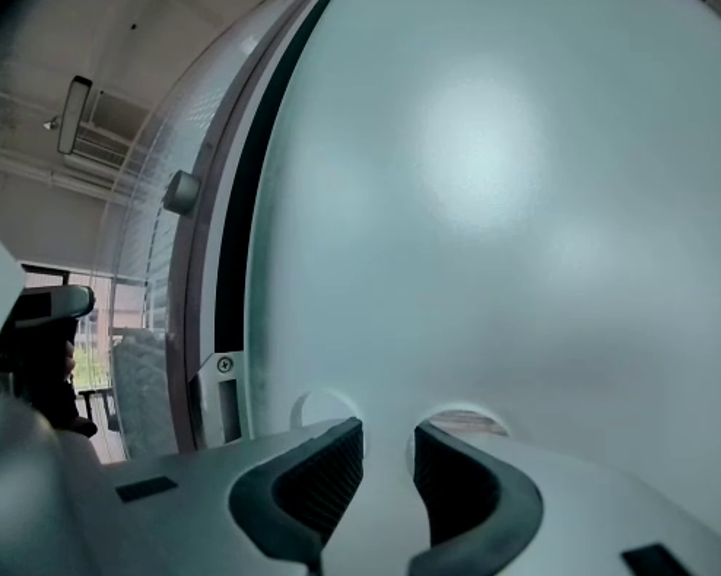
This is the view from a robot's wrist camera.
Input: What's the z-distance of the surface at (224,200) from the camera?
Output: 5.3 in
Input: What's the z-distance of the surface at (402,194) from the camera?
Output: 5.3 in
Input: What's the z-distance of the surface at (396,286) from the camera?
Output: 5.1 in
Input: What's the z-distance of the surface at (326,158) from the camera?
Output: 6.2 in
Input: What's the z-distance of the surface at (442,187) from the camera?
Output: 5.3 in
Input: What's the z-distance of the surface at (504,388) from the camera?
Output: 4.1 in
